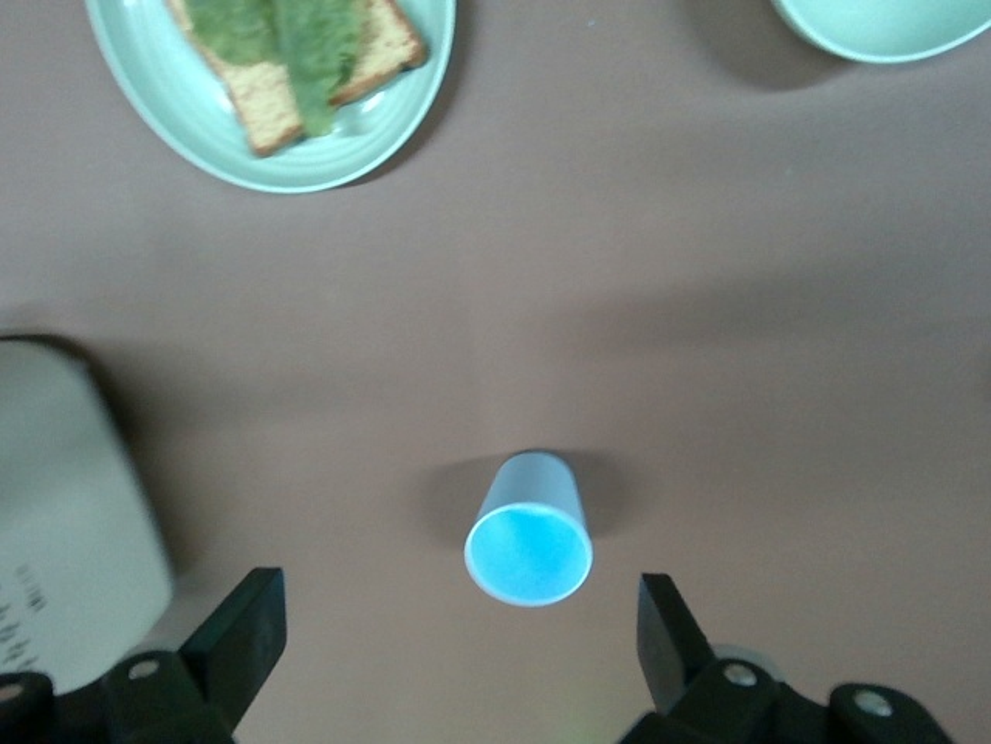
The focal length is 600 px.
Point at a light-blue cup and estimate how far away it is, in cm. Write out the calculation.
Position in the image: (528, 546)
Edge pixels: (506, 461), (541, 604)
Size in pixels = √((541 - 506)² + (604 - 461)²) = 147 px
Physical size ≈ 9.6 cm
Distance from the camera = focal length × physical size / size in pixels = 600 × 9.6 / 147 = 39.2 cm
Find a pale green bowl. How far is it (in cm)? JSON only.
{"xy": [886, 31], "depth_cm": 30.1}
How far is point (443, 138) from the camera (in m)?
0.358
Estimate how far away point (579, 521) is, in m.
0.367
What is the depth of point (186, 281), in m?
0.404
